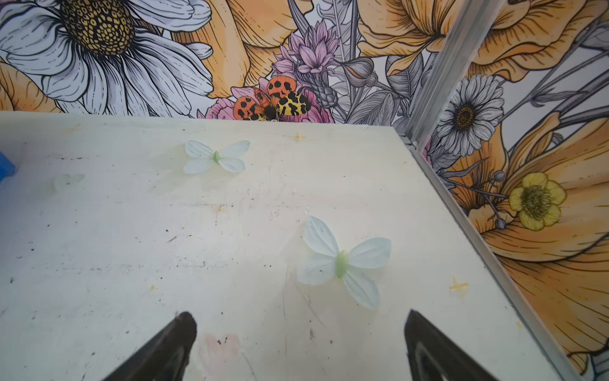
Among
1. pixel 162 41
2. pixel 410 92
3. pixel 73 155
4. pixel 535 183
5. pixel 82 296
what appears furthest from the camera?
pixel 410 92

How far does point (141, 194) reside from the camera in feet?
0.896

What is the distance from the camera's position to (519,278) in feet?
0.889

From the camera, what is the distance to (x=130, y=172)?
297mm

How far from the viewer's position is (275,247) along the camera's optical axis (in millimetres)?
235

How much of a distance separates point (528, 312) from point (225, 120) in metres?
0.478

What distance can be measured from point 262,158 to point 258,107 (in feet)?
0.477

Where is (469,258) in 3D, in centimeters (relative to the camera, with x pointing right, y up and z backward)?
(19.3, -6.5, -24.2)

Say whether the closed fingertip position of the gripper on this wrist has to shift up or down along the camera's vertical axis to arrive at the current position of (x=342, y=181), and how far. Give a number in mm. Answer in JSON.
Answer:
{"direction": "up", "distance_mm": 72}

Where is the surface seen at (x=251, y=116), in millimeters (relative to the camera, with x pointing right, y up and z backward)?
(-97, 155, -436)

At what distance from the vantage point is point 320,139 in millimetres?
377

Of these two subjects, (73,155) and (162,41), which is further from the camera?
(162,41)

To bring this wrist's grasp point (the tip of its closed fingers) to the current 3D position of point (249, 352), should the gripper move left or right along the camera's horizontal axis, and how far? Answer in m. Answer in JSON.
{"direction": "left", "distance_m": 0.039}

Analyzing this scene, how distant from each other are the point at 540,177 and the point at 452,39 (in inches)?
9.74

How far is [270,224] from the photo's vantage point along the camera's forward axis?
0.254 m

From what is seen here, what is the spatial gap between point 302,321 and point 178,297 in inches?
4.53

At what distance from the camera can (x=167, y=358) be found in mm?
74

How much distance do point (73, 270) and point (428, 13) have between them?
1.843ft

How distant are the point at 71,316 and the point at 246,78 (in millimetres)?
376

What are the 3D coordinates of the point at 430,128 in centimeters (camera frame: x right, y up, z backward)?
(26.1, 12.8, -42.3)

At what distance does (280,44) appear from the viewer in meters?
0.358

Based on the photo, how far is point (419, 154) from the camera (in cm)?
36.9

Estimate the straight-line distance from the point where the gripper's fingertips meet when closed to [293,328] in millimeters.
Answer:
107

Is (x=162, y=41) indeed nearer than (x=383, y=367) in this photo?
No

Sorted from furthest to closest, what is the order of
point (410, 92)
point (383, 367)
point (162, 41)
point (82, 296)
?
point (410, 92) > point (162, 41) > point (82, 296) > point (383, 367)

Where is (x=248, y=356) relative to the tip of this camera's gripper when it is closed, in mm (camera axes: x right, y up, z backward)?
(-40, -69, -77)

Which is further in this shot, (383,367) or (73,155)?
(73,155)
